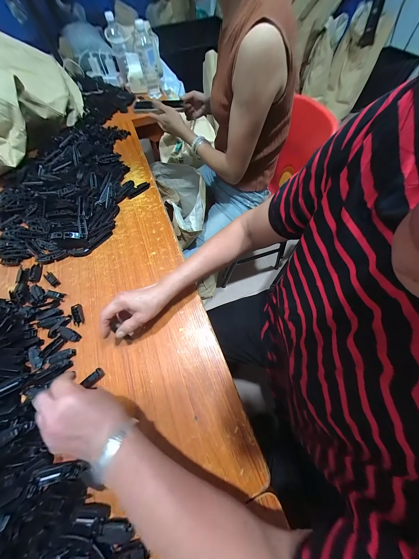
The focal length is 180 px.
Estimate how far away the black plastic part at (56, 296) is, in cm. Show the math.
Edges: (45, 293), (64, 298)
Physical size ≈ 4.7 cm
Size in the image = √((64 - 45)² + (298 - 293)²) = 20 px
Depth = focal length · physical size / size in the image = 180 · 4.7 / 20 = 42.3 cm
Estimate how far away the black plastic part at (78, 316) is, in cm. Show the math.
Edges: (75, 304), (79, 326)
Physical size ≈ 4.8 cm
Size in the image = √((79 - 75)² + (326 - 304)²) = 22 px
Depth = focal length · physical size / size in the image = 180 · 4.8 / 22 = 39.3 cm
